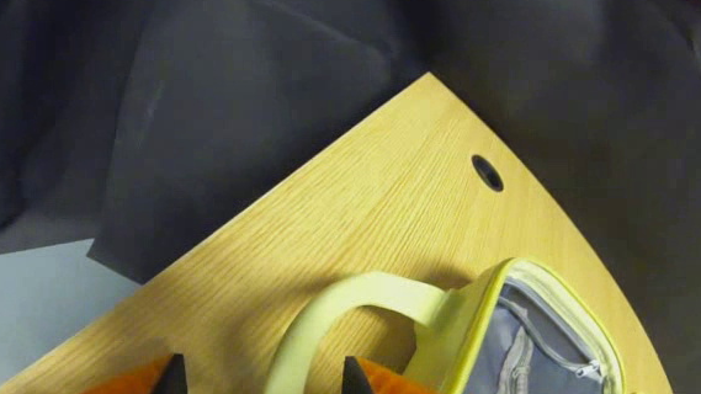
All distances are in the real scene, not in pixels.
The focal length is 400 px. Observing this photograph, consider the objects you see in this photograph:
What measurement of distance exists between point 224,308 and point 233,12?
47.8 centimetres

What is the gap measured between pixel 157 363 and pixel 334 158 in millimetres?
229

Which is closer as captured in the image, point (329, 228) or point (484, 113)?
point (329, 228)

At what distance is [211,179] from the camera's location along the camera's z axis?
2.134 ft

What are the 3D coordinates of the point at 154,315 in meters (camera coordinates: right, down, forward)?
(-0.087, 0.063, 0.155)

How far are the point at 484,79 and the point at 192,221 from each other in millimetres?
592

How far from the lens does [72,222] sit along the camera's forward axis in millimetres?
667

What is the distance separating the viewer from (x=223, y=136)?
59.8 cm

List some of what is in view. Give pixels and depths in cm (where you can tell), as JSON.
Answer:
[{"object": "table", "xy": [346, 225], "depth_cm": 27.2}, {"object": "suitcase", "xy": [470, 324]}]

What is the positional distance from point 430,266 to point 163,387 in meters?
0.238

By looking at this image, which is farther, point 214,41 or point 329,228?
point 214,41

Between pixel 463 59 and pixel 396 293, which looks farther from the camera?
pixel 463 59

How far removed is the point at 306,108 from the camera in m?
0.589

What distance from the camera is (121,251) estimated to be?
29.78 inches

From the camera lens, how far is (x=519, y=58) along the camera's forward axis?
1.573ft

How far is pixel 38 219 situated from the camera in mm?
607

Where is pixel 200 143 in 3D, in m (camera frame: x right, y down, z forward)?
(-0.245, -0.101, 0.601)

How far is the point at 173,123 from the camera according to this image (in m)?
0.572
